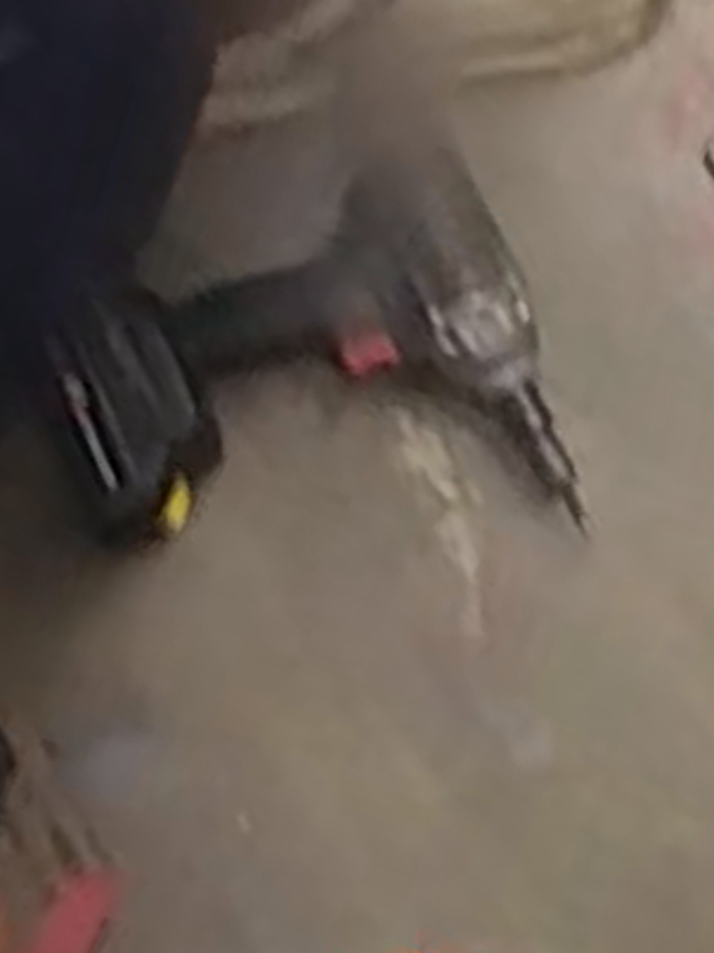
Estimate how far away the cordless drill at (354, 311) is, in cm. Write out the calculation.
Edges: (51, 348), (539, 345)
True size ≈ 22.9 cm
Size in the image = √((539 − 51)² + (348 − 345)²) = 488 px
Focal length ≈ 1770 px
Distance = focal length × true size ÷ size in the image = 1770 × 22.9 ÷ 488 = 83.1 cm
